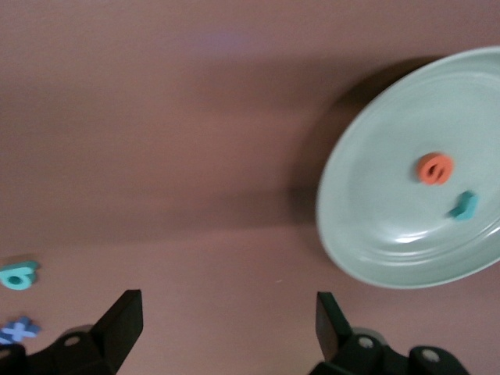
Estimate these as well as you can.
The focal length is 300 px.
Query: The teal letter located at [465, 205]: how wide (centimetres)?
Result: Approximately 1.7 centimetres.
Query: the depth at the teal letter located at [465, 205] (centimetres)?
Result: Approximately 25.3 centimetres.
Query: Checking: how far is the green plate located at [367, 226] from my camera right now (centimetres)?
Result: Approximately 26.0 centimetres.
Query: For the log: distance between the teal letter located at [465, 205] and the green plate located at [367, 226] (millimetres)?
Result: Approximately 83 millimetres.
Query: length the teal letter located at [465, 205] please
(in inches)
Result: Approximately 1.0 inches.
